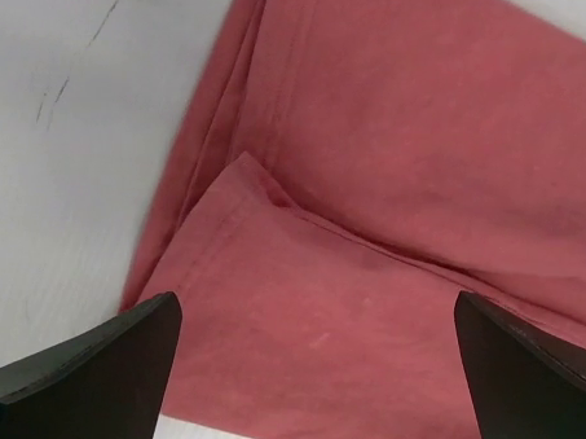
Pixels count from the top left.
1. depth from camera for pixel (144, 16)
(Unit: m)
0.215
2. Looking at this photo, what's the depth of pixel (162, 282)? (Unit: m)
0.236
3. What's the z-distance of pixel (133, 119) from the camera? (Unit: m)
0.224
4. Pixel (124, 308) is how far from the camera? (Unit: m)
0.240
5. the depth at pixel (42, 281)? (Unit: m)
0.233
6. How far does pixel (470, 92) lie from the point of view of this shot? (Unit: m)
0.237
